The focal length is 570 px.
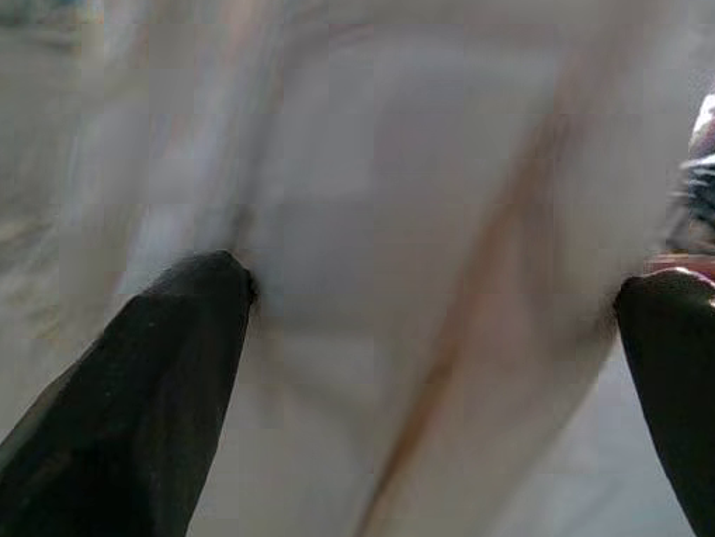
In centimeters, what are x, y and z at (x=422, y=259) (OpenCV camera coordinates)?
(1.0, -0.1, 9.3)

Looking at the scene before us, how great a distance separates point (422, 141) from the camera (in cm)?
8.6

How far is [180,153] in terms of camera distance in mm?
100

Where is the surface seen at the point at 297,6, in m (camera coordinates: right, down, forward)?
(-0.009, -0.039, 0.086)

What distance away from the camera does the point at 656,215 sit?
0.294 ft

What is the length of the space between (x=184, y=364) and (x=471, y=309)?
0.158 feet

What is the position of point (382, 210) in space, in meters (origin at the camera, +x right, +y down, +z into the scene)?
(0.004, -0.009, 0.091)

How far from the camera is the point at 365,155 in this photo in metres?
0.088

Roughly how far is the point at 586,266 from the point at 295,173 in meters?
0.050

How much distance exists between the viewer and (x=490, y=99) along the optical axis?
0.082 meters

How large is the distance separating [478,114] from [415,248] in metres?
0.023

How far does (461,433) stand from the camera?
10.8 centimetres

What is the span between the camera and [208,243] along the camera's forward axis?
104 mm

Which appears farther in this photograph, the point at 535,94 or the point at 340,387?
the point at 340,387

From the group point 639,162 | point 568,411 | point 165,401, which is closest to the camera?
point 165,401

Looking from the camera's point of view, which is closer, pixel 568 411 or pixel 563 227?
pixel 563 227

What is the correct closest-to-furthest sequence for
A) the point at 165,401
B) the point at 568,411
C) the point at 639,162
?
the point at 165,401 < the point at 639,162 < the point at 568,411

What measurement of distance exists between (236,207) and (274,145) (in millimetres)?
13

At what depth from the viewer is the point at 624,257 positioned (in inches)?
3.73

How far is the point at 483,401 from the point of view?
105 millimetres

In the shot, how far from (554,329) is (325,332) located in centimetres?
4.0

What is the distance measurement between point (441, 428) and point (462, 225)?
41 mm
